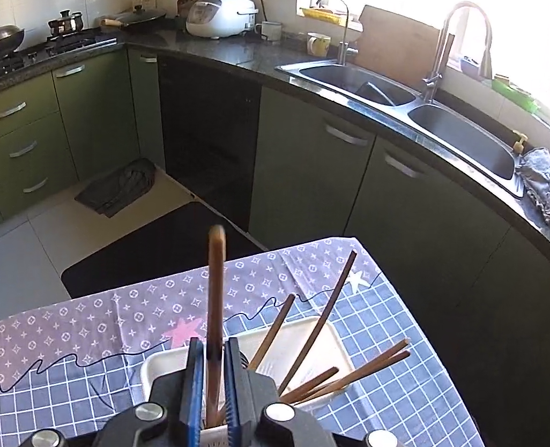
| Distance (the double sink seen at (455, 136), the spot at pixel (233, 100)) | 77 cm. |
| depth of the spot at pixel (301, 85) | 89 cm. |
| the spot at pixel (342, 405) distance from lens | 34 cm. |
